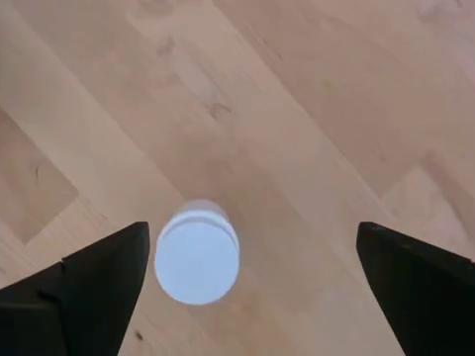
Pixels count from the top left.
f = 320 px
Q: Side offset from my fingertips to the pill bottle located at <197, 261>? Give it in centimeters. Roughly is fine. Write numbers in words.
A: Two centimetres left.
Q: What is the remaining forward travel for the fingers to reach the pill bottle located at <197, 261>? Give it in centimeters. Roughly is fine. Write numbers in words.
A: Two centimetres.
